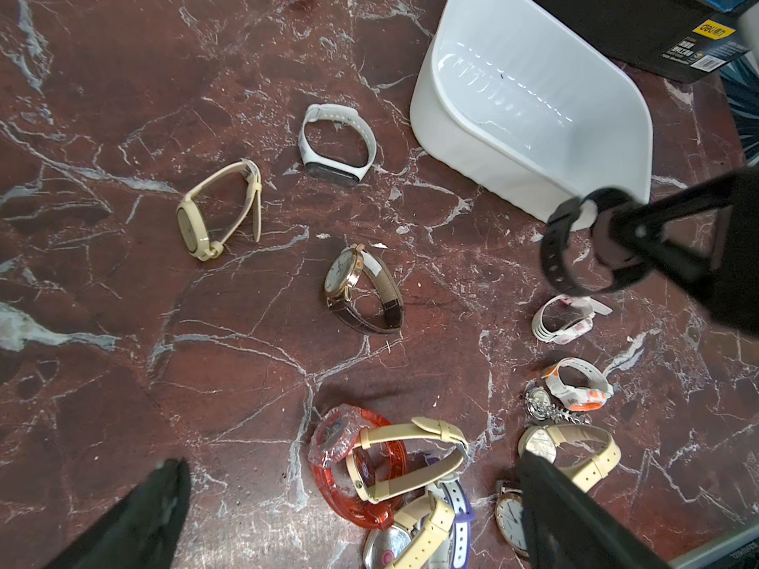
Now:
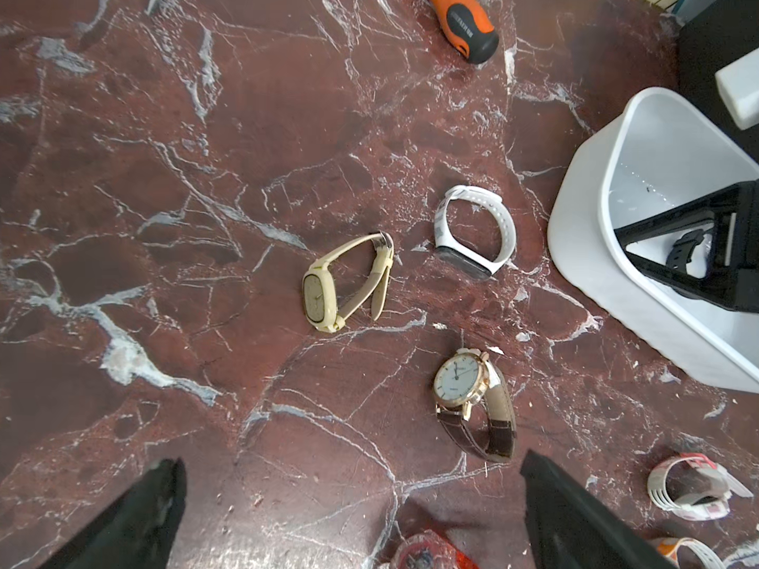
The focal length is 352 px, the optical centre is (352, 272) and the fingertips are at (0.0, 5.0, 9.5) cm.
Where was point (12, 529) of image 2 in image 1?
out of view
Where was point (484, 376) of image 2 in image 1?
[357, 261]
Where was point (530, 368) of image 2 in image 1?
[413, 255]
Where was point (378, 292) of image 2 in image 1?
[254, 215]
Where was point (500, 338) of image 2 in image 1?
[381, 235]
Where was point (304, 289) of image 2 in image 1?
[180, 227]
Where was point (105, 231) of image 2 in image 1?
out of view
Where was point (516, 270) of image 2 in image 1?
[386, 174]
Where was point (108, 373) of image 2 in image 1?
out of view
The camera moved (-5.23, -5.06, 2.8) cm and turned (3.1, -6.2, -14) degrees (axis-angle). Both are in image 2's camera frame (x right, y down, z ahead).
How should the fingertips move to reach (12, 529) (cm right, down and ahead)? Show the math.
In image 1: out of view, so can't triangulate
Depth by eye ≈ 17.5 cm
Right of the camera ≈ -17.0 cm
Down from the camera ≈ 12.0 cm
Offset = (right, down, depth) - fingertips = (-17.0, 12.0, 17.5) - (0.0, 5.0, 9.5) = (-17.0, 7.0, 8.0) cm
Would the fingertips close on that exact spot? no
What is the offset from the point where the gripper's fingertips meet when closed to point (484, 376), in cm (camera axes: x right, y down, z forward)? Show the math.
In image 1: (357, 261)
Lens distortion: small, but non-square pixels can throw off triangulation
Depth by eye ≈ 22.0 cm
Right of the camera ≈ 8.2 cm
Down from the camera ≈ 6.1 cm
Offset = (right, down, depth) - fingertips = (8.2, 6.1, 22.0) - (0.0, 5.0, 9.5) = (8.2, 1.1, 12.5) cm
Would the fingertips close on that exact spot? no
